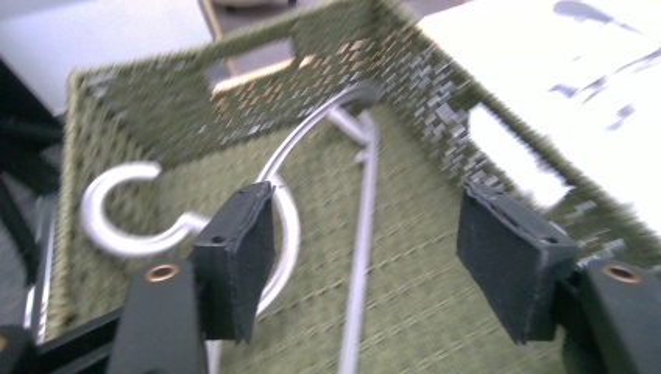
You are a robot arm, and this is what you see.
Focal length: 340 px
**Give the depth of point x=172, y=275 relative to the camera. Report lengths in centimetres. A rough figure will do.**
7

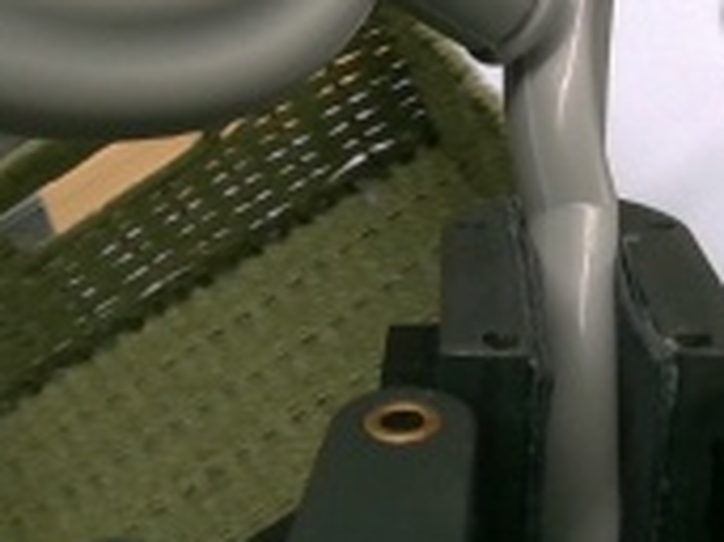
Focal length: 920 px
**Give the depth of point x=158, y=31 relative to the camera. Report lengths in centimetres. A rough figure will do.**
7

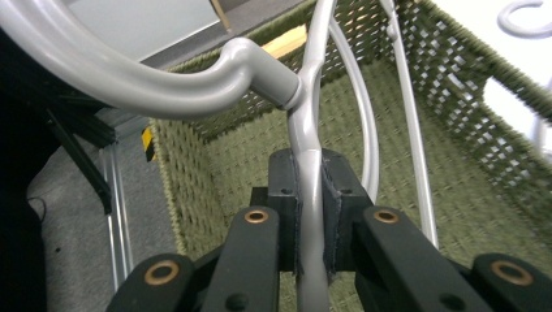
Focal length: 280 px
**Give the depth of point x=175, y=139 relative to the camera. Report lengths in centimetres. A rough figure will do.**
27

